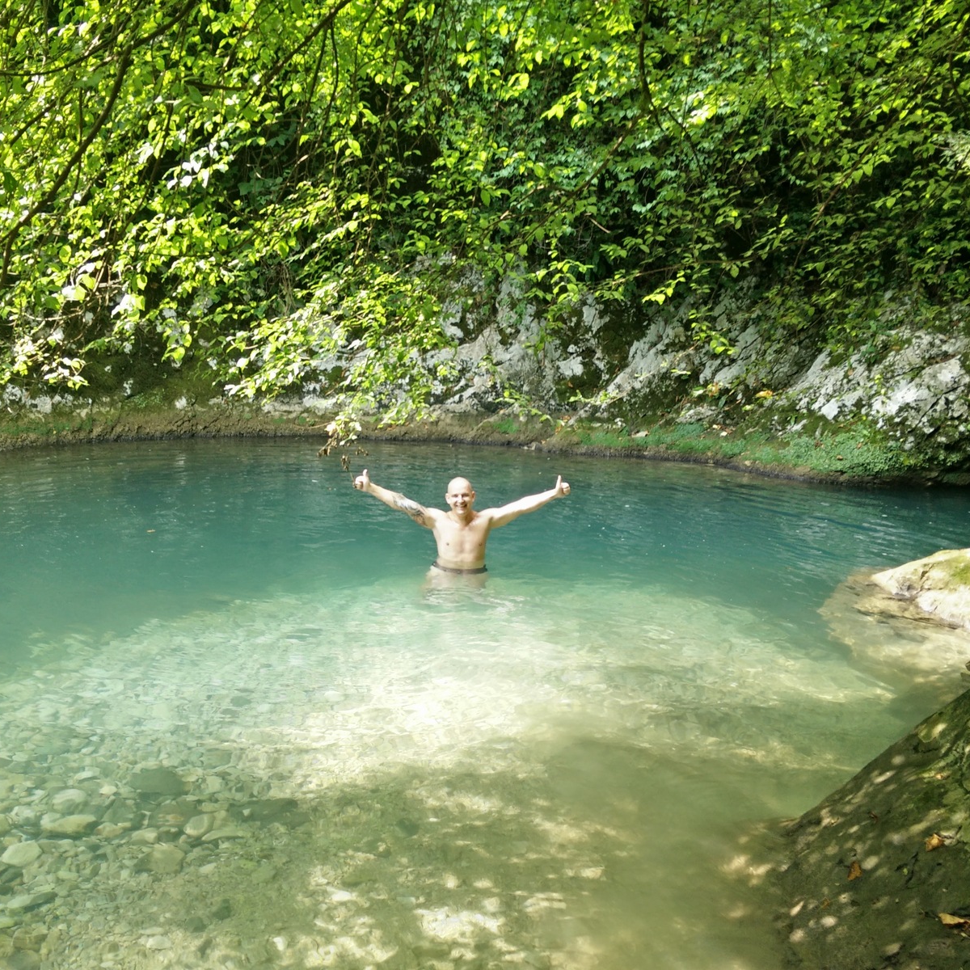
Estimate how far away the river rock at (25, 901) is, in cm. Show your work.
Endpoints: (1, 907), (56, 896)
Real span ~ 26.1 cm
Span in pixels = sqrt((56 - 1)**2 + (907 - 896)**2) = 56 px
Focal length ~ 830 px
Depth = focal length * real span / span in pixels = 830 * 26.1 / 56 = 386.8 cm
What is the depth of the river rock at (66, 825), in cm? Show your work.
Endpoints: (42, 830), (97, 821)
Real span ~ 30.3 cm
Span in pixels = sqrt((97 - 42)**2 + (830 - 821)**2) = 56 px
Depth = focal length * real span / span in pixels = 830 * 30.3 / 56 = 449.1 cm
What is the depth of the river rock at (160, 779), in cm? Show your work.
Endpoints: (128, 782), (185, 784)
Real span ~ 34.2 cm
Span in pixels = sqrt((185 - 128)**2 + (784 - 782)**2) = 57 px
Depth = focal length * real span / span in pixels = 830 * 34.2 / 57 = 498.0 cm
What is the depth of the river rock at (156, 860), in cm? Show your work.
Endpoints: (137, 861), (181, 867)
Real span ~ 22.3 cm
Span in pixels = sqrt((181 - 137)**2 + (867 - 861)**2) = 44 px
Depth = focal length * real span / span in pixels = 830 * 22.3 / 44 = 420.7 cm
